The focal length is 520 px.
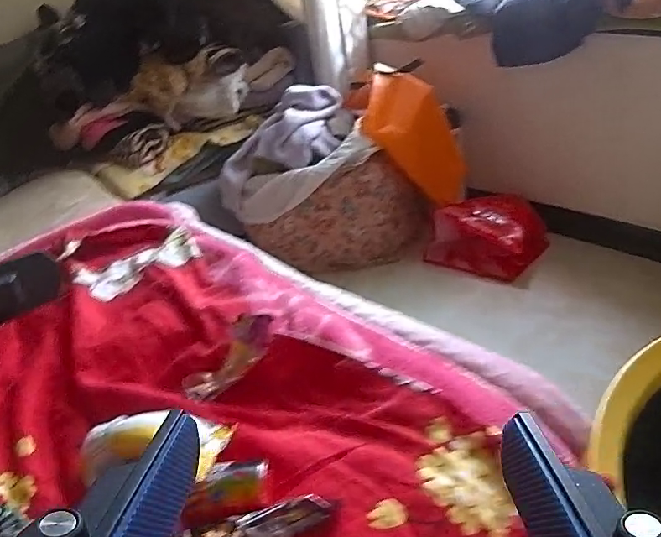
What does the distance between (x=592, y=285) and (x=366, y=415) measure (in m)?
1.19

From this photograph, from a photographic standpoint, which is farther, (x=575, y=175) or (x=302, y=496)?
(x=575, y=175)

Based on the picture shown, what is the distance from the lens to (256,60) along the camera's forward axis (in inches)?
70.57

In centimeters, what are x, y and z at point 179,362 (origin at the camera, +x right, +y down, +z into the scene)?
(-11.6, 7.1, 38.0)

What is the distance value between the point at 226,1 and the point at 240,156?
2.497ft

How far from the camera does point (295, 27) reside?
1.82 meters

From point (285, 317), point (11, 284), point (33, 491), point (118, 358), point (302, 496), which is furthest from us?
point (285, 317)

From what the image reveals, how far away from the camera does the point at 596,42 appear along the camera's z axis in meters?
1.16

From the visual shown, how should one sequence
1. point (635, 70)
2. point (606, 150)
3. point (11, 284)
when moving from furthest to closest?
point (606, 150), point (635, 70), point (11, 284)

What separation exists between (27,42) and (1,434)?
7.098 feet

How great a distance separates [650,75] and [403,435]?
126.5 cm

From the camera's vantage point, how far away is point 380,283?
1505mm

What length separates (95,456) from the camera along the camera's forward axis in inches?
10.88

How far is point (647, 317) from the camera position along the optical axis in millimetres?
1097

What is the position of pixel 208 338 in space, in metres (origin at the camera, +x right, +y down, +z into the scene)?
(-0.095, 0.054, 0.390)

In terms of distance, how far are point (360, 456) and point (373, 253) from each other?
1312 millimetres

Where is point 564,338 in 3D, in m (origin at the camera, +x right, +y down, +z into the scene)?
(0.549, 0.162, 1.116)

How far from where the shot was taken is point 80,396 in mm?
346

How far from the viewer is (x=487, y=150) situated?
5.317 feet

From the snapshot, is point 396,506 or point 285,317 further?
point 285,317

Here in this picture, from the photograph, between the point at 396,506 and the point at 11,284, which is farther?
the point at 396,506

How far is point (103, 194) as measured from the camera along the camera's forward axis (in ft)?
3.87

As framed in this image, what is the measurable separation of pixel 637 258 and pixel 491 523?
4.634ft
